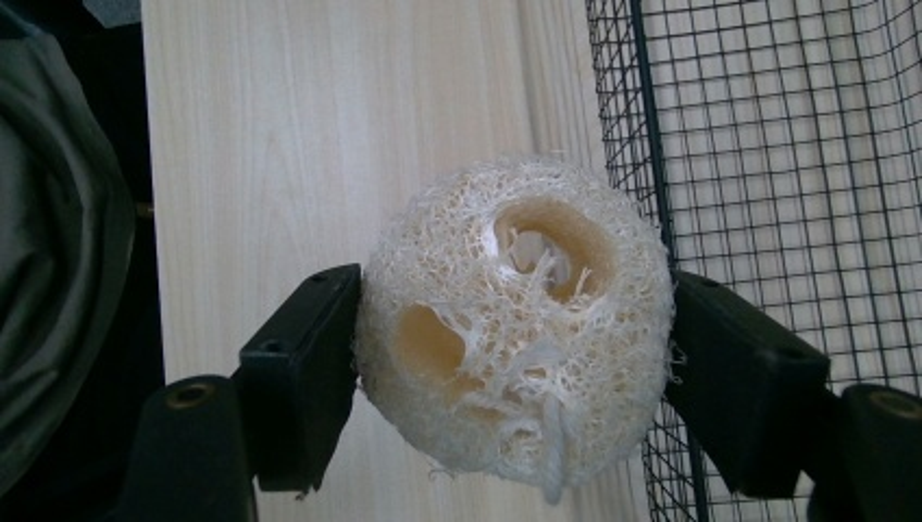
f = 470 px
open gripper how much for the pale loofah sponge at pixel 516,314 (cm)? Tell me briefly. -> roughly 5.7 cm
